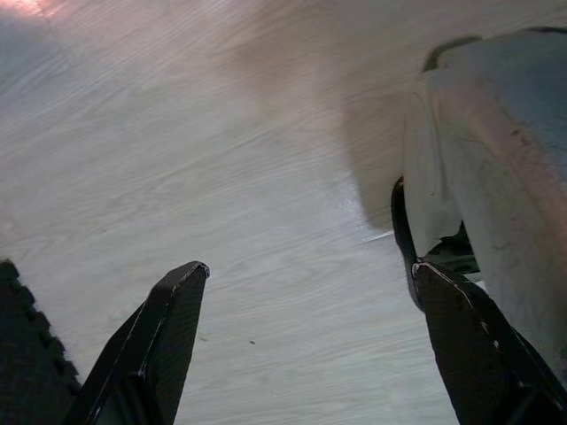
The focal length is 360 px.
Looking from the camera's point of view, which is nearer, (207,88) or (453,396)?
(453,396)

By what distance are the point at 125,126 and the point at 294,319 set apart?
386 mm

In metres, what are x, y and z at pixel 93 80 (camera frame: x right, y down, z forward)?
(-0.261, -0.178, 0.491)

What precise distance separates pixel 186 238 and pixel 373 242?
283 millimetres

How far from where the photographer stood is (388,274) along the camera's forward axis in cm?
52.7

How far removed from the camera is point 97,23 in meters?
0.463

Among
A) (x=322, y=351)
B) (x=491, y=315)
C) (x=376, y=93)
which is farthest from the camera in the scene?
(x=322, y=351)

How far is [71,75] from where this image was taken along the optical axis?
1.615 feet

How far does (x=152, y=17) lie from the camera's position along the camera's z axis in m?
0.448

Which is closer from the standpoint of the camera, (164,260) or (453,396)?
(453,396)

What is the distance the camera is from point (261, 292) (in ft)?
1.881

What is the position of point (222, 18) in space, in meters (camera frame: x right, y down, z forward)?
(-0.075, -0.234, 0.438)

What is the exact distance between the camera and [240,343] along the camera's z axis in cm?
60.9

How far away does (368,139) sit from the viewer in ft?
1.542

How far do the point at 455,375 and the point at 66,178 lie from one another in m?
0.616

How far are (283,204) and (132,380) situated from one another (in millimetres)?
457

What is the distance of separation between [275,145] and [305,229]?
0.129m

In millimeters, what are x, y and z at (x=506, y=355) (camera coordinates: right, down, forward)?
(42, 28, 68)

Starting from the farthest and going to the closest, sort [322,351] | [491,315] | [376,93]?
[322,351]
[376,93]
[491,315]

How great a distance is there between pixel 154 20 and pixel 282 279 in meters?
0.394

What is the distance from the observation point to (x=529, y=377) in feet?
0.211

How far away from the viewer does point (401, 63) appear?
1.418ft
